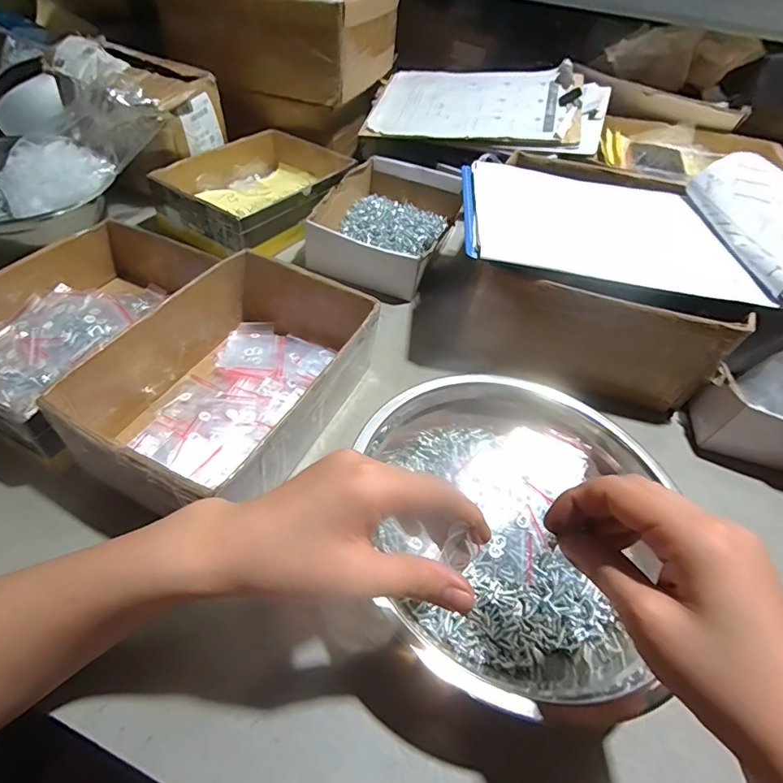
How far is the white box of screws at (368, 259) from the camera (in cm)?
64.1
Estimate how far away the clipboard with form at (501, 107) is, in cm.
71.8
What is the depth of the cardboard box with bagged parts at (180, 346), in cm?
40.8
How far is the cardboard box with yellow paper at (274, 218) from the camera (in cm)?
65.9
